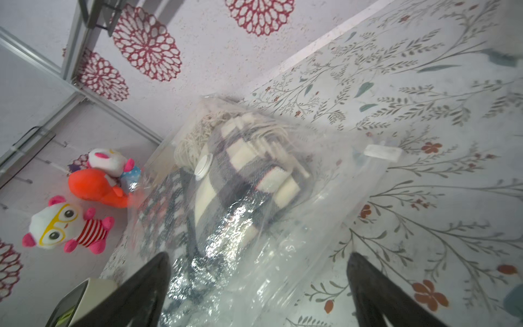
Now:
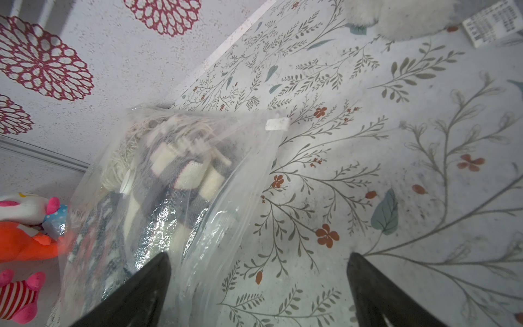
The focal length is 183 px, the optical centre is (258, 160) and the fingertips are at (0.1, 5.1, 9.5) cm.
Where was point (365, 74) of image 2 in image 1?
[509, 116]
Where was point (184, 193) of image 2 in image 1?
[265, 196]
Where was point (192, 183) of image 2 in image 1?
[274, 188]
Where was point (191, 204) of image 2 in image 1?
[265, 207]
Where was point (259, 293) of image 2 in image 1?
[327, 323]
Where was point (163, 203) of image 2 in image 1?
[243, 199]
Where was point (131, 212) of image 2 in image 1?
[207, 197]
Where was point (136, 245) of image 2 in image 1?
[210, 230]
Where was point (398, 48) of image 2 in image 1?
out of view
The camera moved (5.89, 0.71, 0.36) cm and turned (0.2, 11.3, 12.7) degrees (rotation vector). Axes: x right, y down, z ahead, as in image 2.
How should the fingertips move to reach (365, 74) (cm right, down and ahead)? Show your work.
Match in image 1: (509, 116)
Lens distortion: small
With the camera's turn undone = (509, 116) rotated by (-0.2, -11.3, -12.7) degrees = (415, 85)
Disparity in x = 415 - 365 = 50 px
Pixels from centre = 415 - 258 = 157 px
Depth = (focal length · move right - pixels from centre · move ahead) / disparity = (183 · 5.89 - 157 · 0.36) / 50 = (1077.87 - 56.52) / 50 = 1021.35 / 50 = 20.4 cm
Right of the camera ≈ 11.9 cm
Down from the camera ≈ -9.0 cm
From the fingertips = (right, down, depth) - fingertips = (11.9, -9.0, 20.4) - (0.1, 5.1, 9.5) = (11.8, -14.1, 10.9) cm
Between the fingers? no
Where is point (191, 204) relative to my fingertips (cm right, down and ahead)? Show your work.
Match in image 1: (265, 207)
Lens distortion: small
With the camera's turn undone = (265, 207) rotated by (-0.2, -11.3, -12.7) degrees = (239, 209)
Disparity in x = 239 - 191 = 48 px
Pixels from centre = 239 - 258 = -19 px
Depth = (focal length · move right - pixels from centre · move ahead) / disparity = (183 · 5.89 - (-19) · 0.36) / 48 = (1077.87 - (-6.84)) / 48 = 1084.71 / 48 = 22.6 cm
Right of the camera ≈ -8.4 cm
Down from the camera ≈ 5.1 cm
From the fingertips = (right, down, depth) - fingertips = (-8.4, 5.1, 22.6) - (0.1, 5.1, 9.5) = (-8.5, 0.0, 13.1) cm
Between the fingers? no
